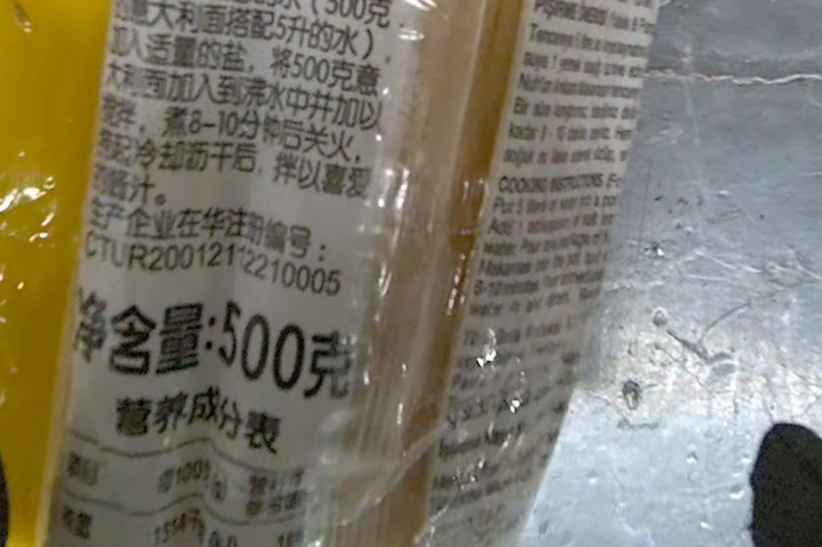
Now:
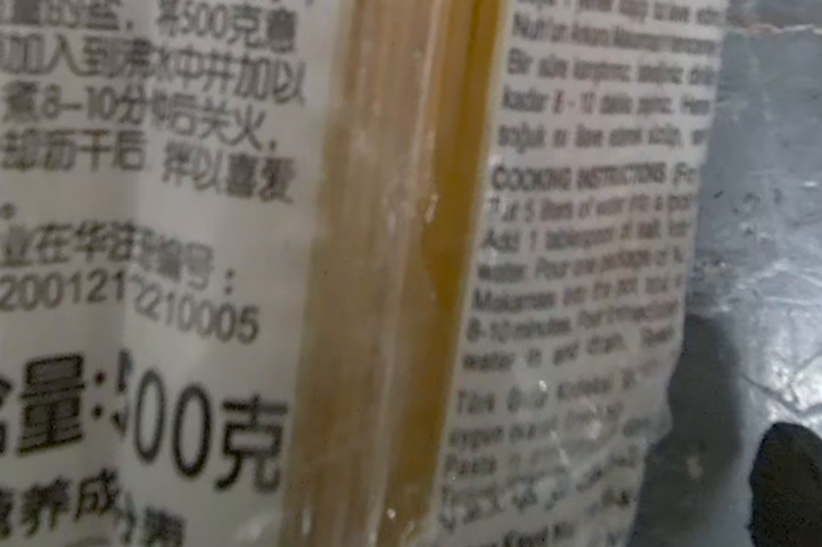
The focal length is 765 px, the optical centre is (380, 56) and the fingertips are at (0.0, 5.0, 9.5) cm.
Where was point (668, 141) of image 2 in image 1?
[606, 158]
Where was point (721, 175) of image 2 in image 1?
[661, 184]
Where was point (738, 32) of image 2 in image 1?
[679, 79]
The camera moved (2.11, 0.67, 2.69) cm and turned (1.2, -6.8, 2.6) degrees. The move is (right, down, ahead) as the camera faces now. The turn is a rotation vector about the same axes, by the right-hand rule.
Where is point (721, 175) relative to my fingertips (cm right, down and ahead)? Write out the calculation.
Same point in image 1: (661, 184)
Lens distortion: small
With the camera's turn undone = (661, 184) rotated by (-1.2, 6.8, -2.6) degrees = (777, 192)
Parallax in x = 777 - 721 = 56 px
Pixels from centre = 777 - 380 = 397 px
Depth = (focal length * move right - pixels from centre * move ahead) / parallax = (765 * 2.11 - 397 * 2.69) / 56 = (1614.15 - 1067.93) / 56 = 546.22 / 56 = 9.8 cm
Right of the camera = (x - centre x) * depth / focal length = (721 - 380) * 9.8 / 765 = 4.4 cm
Down from the camera = (y - centre y) * depth / focal length = (175 - 56) * 9.8 / 765 = 1.5 cm
Offset = (right, down, depth) - fingertips = (4.4, 1.5, 9.8) - (0.0, 5.0, 9.5) = (4.4, -3.5, 0.3) cm
Between the fingers? no
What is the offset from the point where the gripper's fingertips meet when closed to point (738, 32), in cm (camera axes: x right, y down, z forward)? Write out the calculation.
Same point in image 1: (679, 79)
Lens distortion: small
With the camera's turn undone = (679, 79) rotated by (-1.2, 6.8, -2.6) degrees = (791, 80)
Parallax in x = 791 - 738 = 53 px
Pixels from centre = 791 - 380 = 411 px
Depth = (focal length * move right - pixels from centre * move ahead) / parallax = (765 * 2.11 - 411 * 2.69) / 53 = (1614.15 - 1105.59) / 53 = 508.56 / 53 = 9.6 cm
Right of the camera = (x - centre x) * depth / focal length = (738 - 380) * 9.6 / 765 = 4.5 cm
Down from the camera = (y - centre y) * depth / focal length = (32 - 56) * 9.6 / 765 = -0.3 cm
Offset = (right, down, depth) - fingertips = (4.5, -0.3, 9.6) - (0.0, 5.0, 9.5) = (4.5, -5.3, 0.1) cm
Between the fingers? no
